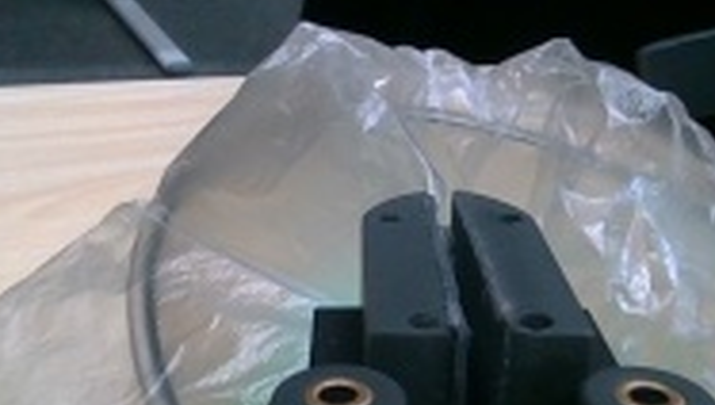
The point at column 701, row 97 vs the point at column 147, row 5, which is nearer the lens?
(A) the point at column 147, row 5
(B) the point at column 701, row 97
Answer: B
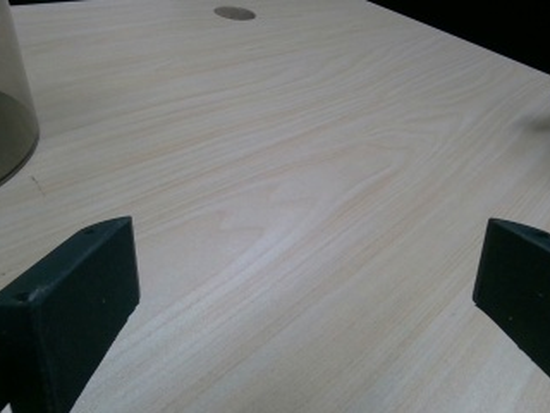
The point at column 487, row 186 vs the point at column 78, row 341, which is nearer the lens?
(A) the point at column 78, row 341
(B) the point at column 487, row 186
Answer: A
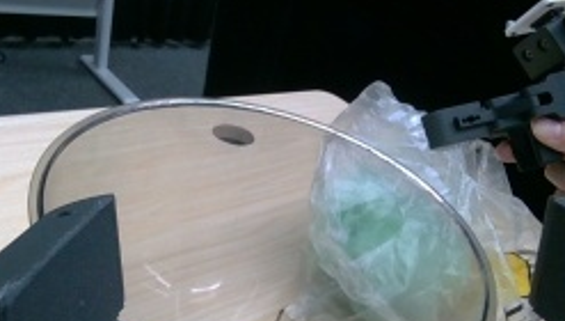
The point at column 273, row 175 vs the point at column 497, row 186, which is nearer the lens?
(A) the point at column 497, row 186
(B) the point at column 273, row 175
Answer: B
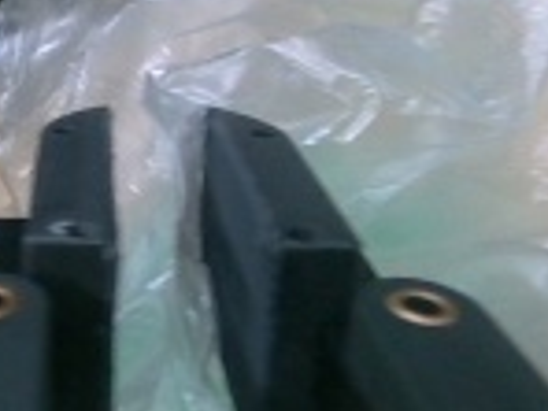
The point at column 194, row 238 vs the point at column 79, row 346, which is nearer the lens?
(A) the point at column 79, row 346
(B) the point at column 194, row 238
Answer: A
